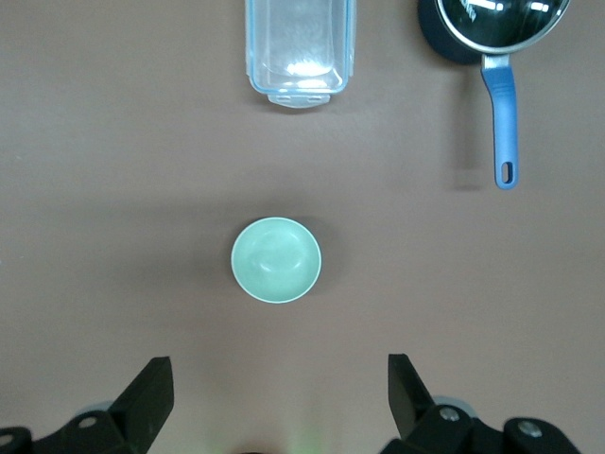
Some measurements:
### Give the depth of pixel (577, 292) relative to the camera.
I'd estimate 0.607 meters.

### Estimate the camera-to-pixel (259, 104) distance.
Pixel (259, 104) sits about 0.546 meters away.

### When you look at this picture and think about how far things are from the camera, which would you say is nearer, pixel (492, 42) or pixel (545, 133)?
Pixel (492, 42) is nearer the lens.

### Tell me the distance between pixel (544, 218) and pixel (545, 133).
About 0.133 meters.

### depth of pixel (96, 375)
That's 0.633 meters.

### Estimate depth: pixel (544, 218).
It's about 0.582 meters away.

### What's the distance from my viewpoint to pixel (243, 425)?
0.656 meters, roughly.

